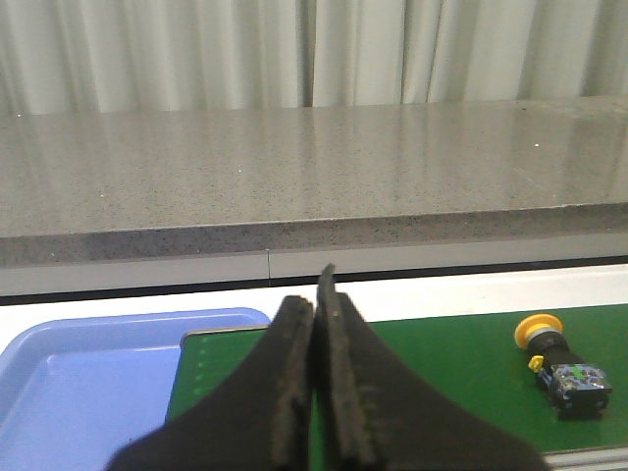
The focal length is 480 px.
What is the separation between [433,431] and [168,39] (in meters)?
1.084

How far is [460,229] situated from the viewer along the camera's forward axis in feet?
1.984

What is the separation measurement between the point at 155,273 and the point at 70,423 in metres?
0.206

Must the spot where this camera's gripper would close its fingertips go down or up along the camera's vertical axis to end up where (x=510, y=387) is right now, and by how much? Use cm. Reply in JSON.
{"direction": "down", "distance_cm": 9.8}

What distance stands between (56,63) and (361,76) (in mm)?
671

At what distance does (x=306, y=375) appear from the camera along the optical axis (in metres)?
0.081

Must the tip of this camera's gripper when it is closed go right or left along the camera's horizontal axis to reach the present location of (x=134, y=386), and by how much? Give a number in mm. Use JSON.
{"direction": "left", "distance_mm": 172}

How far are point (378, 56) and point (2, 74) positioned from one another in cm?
81.8

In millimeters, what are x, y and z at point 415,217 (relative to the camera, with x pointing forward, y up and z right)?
(591, -2, 123)

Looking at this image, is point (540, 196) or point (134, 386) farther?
point (540, 196)

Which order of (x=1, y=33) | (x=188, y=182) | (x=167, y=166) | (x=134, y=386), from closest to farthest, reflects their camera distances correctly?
(x=134, y=386) → (x=188, y=182) → (x=167, y=166) → (x=1, y=33)

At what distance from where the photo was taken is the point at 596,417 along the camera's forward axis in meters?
0.343

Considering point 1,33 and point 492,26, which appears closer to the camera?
point 1,33

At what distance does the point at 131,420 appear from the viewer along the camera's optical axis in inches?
16.92

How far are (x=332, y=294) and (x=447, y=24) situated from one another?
110.0 centimetres

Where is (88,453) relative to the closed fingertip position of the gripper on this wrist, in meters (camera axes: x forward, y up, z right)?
(0.282, -0.161, -0.184)

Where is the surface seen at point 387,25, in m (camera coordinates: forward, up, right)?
(1.067, 0.419, 0.159)

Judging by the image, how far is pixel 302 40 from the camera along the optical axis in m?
1.067

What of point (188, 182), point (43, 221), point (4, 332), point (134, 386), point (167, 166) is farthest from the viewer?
point (167, 166)

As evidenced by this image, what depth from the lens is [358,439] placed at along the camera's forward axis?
0.211ft

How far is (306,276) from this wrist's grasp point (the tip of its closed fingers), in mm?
507

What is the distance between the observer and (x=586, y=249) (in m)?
0.636

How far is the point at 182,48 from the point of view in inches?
41.00

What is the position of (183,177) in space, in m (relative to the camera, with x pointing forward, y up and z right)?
(0.722, 0.058, -0.195)

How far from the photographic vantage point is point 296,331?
93 millimetres

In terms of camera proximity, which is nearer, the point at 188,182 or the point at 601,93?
the point at 188,182

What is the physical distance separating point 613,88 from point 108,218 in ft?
3.902
